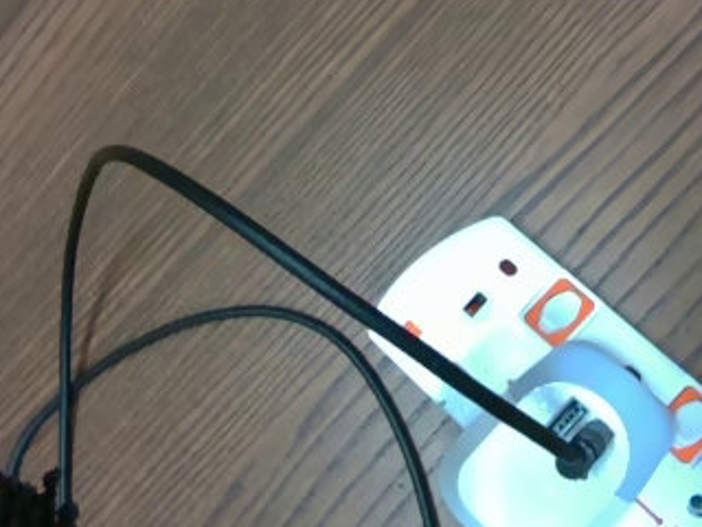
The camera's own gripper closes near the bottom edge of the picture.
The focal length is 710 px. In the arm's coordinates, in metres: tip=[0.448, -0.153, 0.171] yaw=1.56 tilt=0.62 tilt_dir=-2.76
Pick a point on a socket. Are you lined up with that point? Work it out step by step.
Socket: pixel (527, 312)
Spot straight below the gripper: (508, 428)
Error right in the picture ≈ 0.004 m
Error up in the picture ≈ 0.036 m
Picture right, in the arm's axes = (cos(yaw), sin(yaw)) = (cos(1.56), sin(1.56)) = (0.011, 1.000)
Picture up, in the arm's axes = (-sin(yaw), cos(yaw)) = (-1.000, 0.011)
Move = error right × picture right + error up × picture up = 0.004 × (0.011, 1.000) + 0.036 × (-1.000, 0.011) = (-0.036, 0.004) m
New position = tip + move = (0.448, -0.153) + (-0.036, 0.004) = (0.412, -0.149) m
Distance to move = √((-0.036)² + 0.004²) = 0.036 m
Lined up (within 0.02 m)? 0.036 ≥ 0.02, so no
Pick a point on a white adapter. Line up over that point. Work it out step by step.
White adapter: pixel (529, 512)
Spot straight below the gripper: (508, 428)
Error right in the picture ≈ 0.006 m
Error up in the picture ≈ -0.024 m
Picture right, in the arm's axes = (cos(yaw), sin(yaw)) = (cos(1.56), sin(1.56)) = (0.011, 1.000)
Picture up, in the arm's axes = (-sin(yaw), cos(yaw)) = (-1.000, 0.011)
Move = error right × picture right + error up × picture up = 0.006 × (0.011, 1.000) + (-0.024) × (-1.000, 0.011) = (0.024, 0.006) m
New position = tip + move = (0.448, -0.153) + (0.024, 0.006) = (0.472, -0.147) m
Distance to move = √(0.024² + 0.006²) = 0.025 m
Already lined up (within 0.02 m)? 0.025 ≥ 0.02, so no
